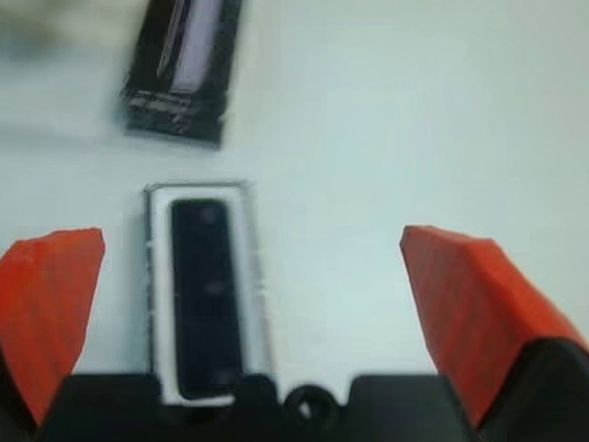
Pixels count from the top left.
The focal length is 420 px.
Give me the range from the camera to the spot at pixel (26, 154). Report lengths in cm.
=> Estimated at 20 centimeters.
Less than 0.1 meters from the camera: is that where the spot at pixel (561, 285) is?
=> no
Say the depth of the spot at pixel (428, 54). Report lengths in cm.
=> Looks like 33 centimeters.
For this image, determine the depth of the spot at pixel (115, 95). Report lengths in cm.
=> Roughly 24 centimeters.
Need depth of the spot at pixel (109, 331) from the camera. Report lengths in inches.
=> I'd say 7 inches.
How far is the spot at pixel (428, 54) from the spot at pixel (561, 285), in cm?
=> About 18 centimeters apart.
